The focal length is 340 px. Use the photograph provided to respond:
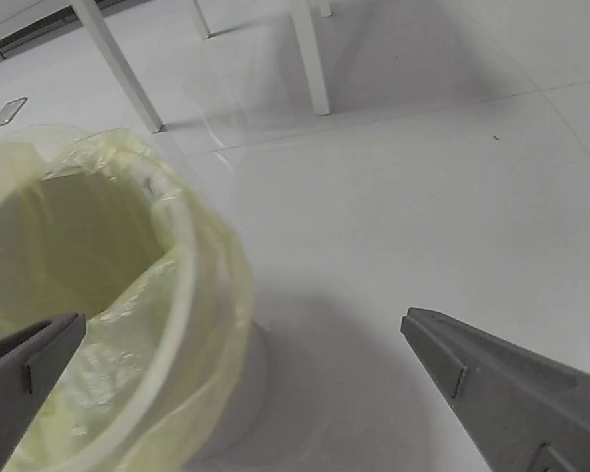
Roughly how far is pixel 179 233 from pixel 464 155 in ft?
1.353

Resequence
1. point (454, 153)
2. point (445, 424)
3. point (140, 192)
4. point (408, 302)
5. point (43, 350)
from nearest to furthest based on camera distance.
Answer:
point (43, 350), point (140, 192), point (445, 424), point (408, 302), point (454, 153)

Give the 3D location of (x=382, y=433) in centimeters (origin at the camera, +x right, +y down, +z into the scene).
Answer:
(8.4, 18.7, 31.4)

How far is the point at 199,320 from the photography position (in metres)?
0.154

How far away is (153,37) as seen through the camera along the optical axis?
0.879 m

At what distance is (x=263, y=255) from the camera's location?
0.437 m

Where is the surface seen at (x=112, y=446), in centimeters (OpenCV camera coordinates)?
(-6.9, 9.0, 12.3)

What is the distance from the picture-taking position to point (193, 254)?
16.5 centimetres

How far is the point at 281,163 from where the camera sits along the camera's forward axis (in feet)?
1.660

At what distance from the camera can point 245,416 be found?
1.053 ft

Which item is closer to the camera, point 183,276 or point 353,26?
point 183,276

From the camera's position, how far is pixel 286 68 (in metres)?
0.631

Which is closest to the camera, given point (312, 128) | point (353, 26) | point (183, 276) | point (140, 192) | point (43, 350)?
point (43, 350)

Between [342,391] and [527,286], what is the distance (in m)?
0.219

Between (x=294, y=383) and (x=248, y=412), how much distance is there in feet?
0.180

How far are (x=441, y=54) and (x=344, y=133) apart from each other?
0.265 metres

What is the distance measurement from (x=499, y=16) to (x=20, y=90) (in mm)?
1514

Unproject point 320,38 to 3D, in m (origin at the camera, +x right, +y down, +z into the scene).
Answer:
(0.067, -0.424, 0.670)

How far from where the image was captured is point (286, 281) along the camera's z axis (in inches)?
16.24

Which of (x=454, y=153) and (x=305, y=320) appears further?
(x=454, y=153)

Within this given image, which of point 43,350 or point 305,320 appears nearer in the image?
point 43,350

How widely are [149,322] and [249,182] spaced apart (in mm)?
371

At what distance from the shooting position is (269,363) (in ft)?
1.205
